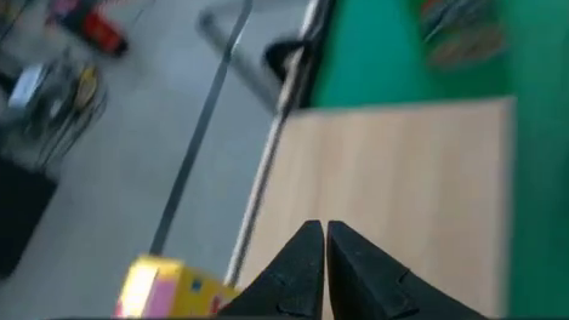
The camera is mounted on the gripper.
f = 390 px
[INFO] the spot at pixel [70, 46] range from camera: 3.1 metres
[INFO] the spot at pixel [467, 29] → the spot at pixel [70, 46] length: 3.4 metres
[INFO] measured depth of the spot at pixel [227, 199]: 1.6 metres
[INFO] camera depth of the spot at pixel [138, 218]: 1.8 metres
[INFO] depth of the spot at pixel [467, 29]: 0.3 metres
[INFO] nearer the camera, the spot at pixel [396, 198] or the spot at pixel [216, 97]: The spot at pixel [396, 198]
